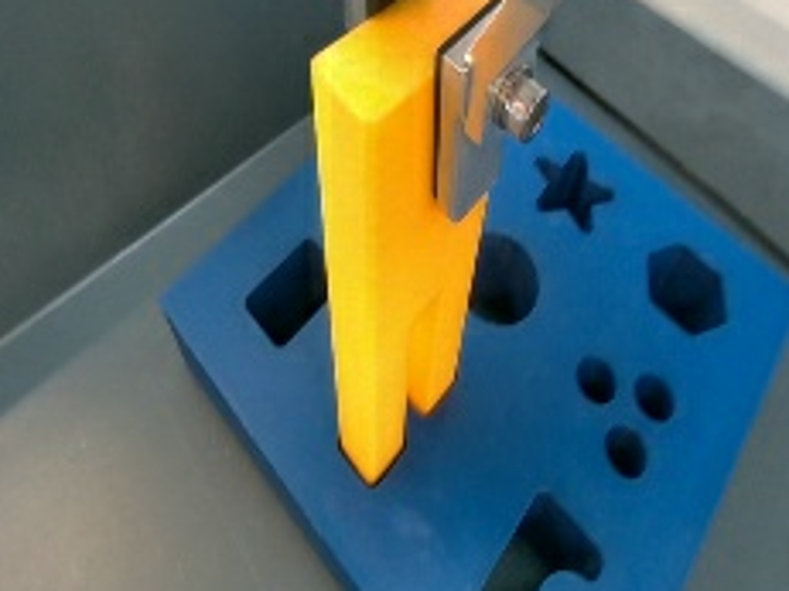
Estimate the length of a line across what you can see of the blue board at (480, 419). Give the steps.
Physical size ≈ 24.2 cm
Edge pixels: (311, 538), (734, 243)
Size in pixels = √((734 − 311)² + (538 − 243)²) = 516 px
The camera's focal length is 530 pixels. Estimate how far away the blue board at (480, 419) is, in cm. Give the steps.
Distance from the camera = focal length × physical size ÷ size in pixels = 530 × 24.2 ÷ 516 = 24.9 cm
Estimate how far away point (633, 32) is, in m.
0.385
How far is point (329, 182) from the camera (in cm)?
13.0
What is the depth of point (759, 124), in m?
0.344
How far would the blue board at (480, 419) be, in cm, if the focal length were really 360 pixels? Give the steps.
Distance from the camera = focal length × physical size ÷ size in pixels = 360 × 24.2 ÷ 516 = 16.9 cm
